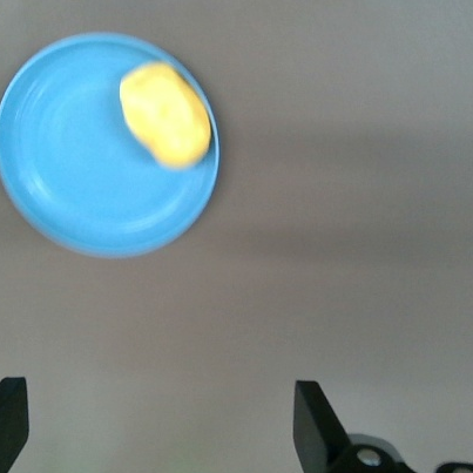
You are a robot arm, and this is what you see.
For the quickest grab of the lumpy yellow potato, should the gripper parked at the left or right edge of the picture be used?
Answer:
left
Suppose a robot drags the lumpy yellow potato a little to the right. Relative to the image, is that toward the centre or away from the centre?
Answer:
toward the centre
